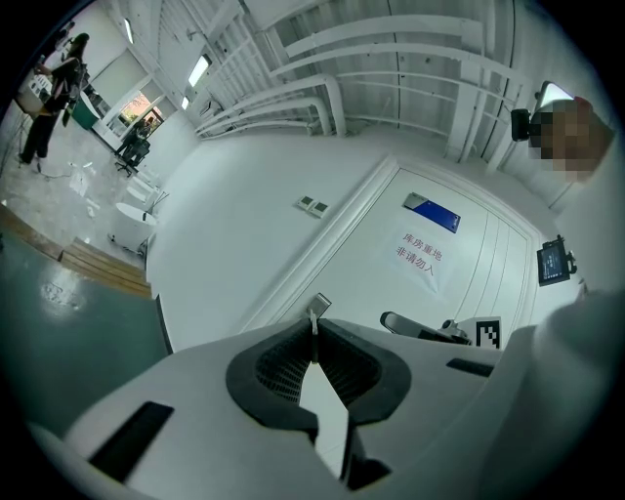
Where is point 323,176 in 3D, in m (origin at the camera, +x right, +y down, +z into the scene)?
(0.075, -0.482, 0.916)

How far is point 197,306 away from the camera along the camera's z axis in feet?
2.611

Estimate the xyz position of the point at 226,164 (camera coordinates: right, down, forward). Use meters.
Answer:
(-1.136, -1.114, 1.627)

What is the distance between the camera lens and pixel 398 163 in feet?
2.568

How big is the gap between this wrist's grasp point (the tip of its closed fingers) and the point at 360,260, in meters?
0.554

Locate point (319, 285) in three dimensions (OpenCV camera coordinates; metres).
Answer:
(0.033, 0.161, 0.633)

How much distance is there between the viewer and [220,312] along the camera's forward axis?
72.2cm

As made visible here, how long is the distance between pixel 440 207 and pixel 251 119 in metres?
2.621

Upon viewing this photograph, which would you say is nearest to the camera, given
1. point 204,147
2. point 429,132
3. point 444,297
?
point 444,297

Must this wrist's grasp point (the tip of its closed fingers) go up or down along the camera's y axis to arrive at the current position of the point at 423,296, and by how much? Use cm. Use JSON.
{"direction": "down", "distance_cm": 13.3}

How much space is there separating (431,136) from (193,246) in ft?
7.186

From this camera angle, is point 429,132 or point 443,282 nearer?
point 443,282

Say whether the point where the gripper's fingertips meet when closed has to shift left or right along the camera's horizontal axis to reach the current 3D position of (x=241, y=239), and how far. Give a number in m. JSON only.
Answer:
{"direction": "left", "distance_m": 0.465}

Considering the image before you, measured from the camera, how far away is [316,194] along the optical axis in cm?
85.8

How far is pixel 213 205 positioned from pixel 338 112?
4.482 ft

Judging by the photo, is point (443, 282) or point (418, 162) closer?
point (443, 282)

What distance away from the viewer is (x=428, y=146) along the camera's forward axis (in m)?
0.783

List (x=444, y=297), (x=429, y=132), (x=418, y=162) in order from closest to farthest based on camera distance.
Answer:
(x=444, y=297), (x=418, y=162), (x=429, y=132)

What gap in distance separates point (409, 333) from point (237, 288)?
808mm

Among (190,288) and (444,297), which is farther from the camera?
(190,288)

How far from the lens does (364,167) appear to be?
2.784 feet

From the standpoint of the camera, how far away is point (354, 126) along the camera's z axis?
1.054 meters

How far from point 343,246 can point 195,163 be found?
12.145 ft

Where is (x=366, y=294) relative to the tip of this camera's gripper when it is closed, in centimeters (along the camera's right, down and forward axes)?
(21.0, 13.0, 44.9)

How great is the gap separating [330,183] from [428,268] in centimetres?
70.7

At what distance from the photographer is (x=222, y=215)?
1.104 m

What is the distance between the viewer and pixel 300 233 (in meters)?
0.777
